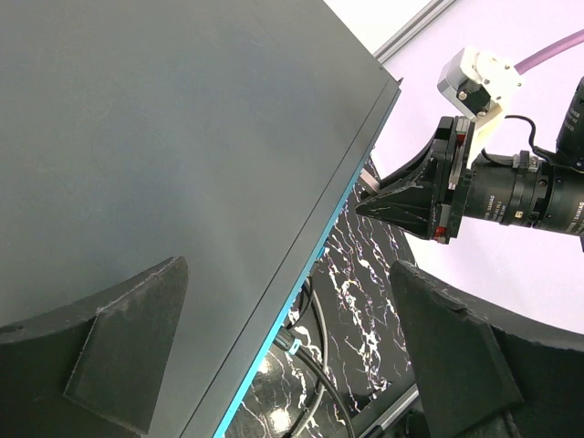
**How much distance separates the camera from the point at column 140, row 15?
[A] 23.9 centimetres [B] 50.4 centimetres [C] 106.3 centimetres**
A

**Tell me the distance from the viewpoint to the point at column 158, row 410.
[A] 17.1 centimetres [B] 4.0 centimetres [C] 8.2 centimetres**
A

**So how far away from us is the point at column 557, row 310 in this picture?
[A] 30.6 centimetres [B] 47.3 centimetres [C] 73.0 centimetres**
C

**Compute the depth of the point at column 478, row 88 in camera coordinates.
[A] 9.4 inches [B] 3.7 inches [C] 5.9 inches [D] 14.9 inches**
A

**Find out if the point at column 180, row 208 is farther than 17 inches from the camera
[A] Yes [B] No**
B

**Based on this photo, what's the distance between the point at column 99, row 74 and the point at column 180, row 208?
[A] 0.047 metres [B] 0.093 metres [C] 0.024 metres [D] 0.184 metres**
B

